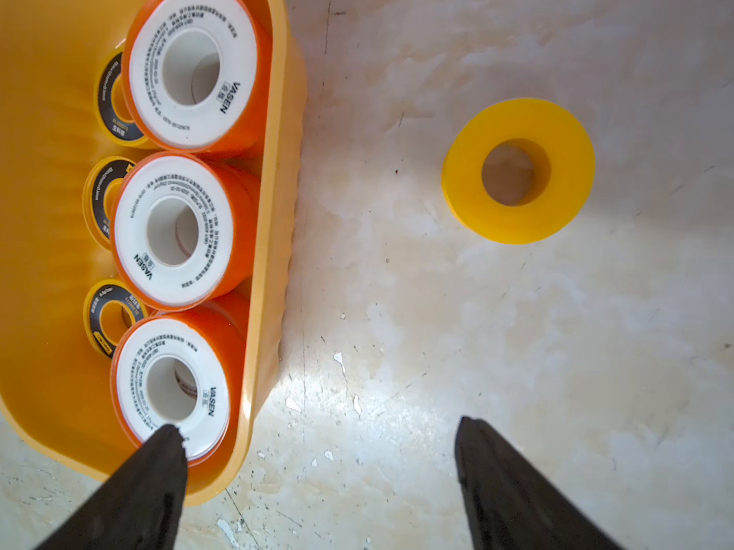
- Sweeping across the picture rightward, which of the orange spool at pixel (195, 45) or the yellow spool at pixel (534, 126) gets touched first?
a) the orange spool b) the yellow spool
- a) the orange spool
- To tow the orange spool at pixel (195, 45) closer to the centre of the photo, which side of it should the rope be tied to, right or left?
a) left b) right
- b) right
- To slide the yellow spool at pixel (534, 126) away from the centre of the photo, which side of it should I push, left or right?
a) right b) left
- b) left
